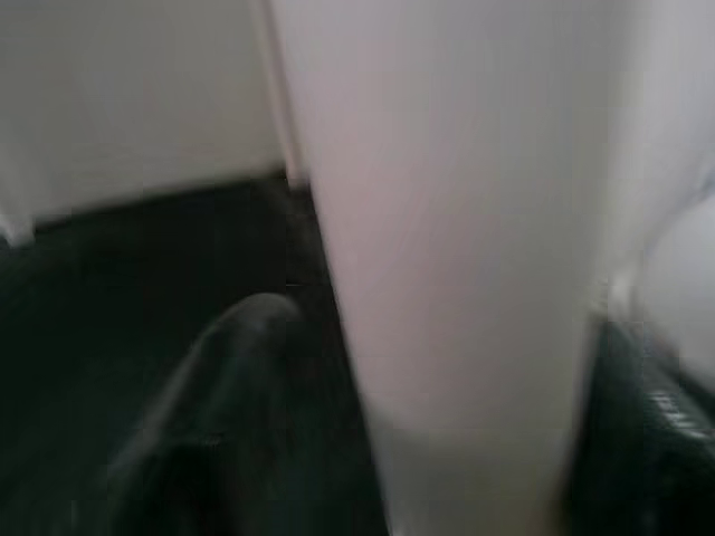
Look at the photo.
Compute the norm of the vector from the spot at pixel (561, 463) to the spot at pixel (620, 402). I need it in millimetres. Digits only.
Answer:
12
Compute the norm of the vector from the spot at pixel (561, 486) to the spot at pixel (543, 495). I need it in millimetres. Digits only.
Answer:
3
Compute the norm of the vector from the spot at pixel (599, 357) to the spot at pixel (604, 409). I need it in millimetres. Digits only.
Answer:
7
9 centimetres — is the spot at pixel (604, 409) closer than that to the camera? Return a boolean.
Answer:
true
